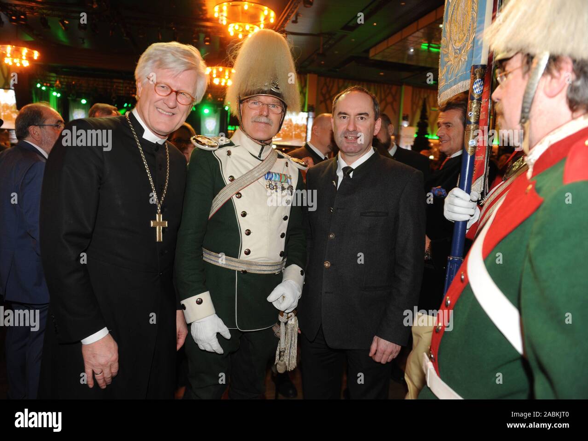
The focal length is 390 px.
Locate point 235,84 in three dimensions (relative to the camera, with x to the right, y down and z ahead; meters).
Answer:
(-0.30, -0.70, 2.00)

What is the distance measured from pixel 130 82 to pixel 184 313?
12109 mm

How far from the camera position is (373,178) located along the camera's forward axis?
6.52ft

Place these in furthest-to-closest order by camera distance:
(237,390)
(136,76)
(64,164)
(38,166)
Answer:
(38,166), (237,390), (136,76), (64,164)

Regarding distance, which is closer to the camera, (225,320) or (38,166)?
(225,320)

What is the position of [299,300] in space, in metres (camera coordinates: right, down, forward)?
(0.03, 0.44, 2.13)

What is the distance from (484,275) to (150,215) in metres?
1.27

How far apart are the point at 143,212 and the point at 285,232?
0.70m

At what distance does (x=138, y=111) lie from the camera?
1685 millimetres

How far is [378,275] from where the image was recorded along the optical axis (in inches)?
77.1

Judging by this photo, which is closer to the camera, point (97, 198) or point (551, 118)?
point (551, 118)

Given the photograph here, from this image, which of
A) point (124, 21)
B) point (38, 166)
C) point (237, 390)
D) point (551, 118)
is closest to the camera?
point (551, 118)

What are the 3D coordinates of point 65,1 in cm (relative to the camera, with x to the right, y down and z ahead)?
(-461, -443, 781)

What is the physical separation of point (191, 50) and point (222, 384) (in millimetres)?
1550

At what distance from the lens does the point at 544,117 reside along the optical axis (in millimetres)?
899

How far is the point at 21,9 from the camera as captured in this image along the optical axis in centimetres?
793

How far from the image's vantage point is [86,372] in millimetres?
1444

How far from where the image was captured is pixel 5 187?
8.44 feet

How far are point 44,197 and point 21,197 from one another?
4.73 ft

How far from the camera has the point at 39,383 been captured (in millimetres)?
1581

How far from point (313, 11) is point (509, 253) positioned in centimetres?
794

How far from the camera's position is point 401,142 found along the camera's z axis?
506 inches

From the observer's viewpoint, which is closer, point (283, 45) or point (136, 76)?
point (136, 76)
